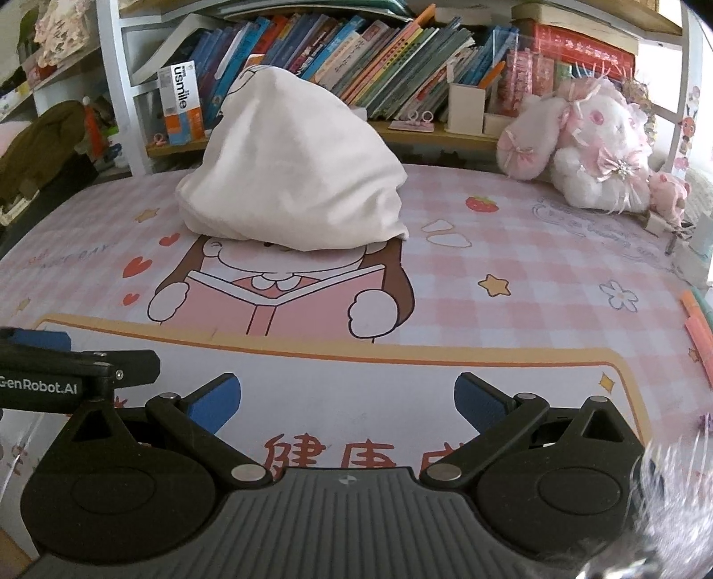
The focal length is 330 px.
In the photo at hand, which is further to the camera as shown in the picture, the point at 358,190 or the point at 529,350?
the point at 358,190

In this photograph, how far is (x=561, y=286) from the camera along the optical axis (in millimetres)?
230

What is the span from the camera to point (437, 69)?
15.71 inches

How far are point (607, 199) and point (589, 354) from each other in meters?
0.244

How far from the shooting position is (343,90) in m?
0.452

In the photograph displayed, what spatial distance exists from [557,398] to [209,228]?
303 mm

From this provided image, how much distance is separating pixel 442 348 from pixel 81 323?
290 millimetres

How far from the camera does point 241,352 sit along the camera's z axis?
7.79 inches

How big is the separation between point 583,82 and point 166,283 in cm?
52.6

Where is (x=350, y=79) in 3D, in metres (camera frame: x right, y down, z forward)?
(0.008, -0.341, 0.440)

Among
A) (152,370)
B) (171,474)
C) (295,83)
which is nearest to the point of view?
(171,474)

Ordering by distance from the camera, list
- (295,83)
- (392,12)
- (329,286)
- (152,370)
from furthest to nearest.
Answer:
1. (392,12)
2. (295,83)
3. (329,286)
4. (152,370)

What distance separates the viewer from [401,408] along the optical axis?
0.166m

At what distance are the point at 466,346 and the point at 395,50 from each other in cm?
44.8

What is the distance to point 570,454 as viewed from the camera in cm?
5.3

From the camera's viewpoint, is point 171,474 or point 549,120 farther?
point 549,120

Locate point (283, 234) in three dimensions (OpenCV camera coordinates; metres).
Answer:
(-0.050, -0.050, 0.263)

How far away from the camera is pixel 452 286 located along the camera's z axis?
236 millimetres

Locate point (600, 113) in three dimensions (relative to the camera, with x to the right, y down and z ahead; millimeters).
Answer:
(307, -222, 265)

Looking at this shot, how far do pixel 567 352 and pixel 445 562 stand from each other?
0.199 metres

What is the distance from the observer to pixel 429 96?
430 millimetres

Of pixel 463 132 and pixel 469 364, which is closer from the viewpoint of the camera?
pixel 469 364

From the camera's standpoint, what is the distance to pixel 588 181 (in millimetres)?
291
